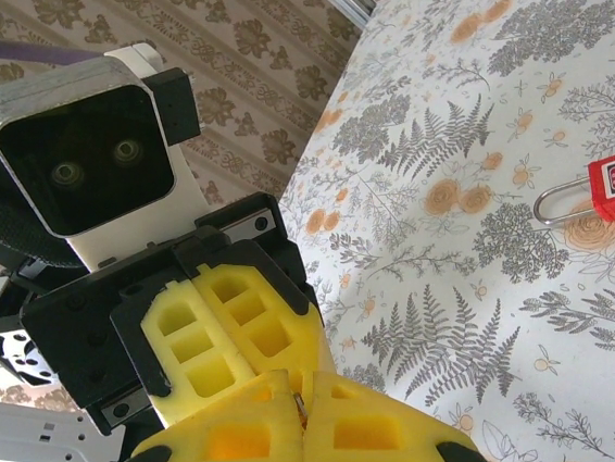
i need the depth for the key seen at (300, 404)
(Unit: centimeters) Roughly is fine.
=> Roughly 8 cm.
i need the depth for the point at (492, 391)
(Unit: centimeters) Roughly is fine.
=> Roughly 30 cm.
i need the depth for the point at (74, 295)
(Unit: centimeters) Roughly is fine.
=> Roughly 13 cm.
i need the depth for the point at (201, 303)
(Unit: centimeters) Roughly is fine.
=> Roughly 12 cm.
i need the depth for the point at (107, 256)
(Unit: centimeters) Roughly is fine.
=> Roughly 15 cm.
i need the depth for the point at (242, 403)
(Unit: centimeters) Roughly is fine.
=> Roughly 8 cm.
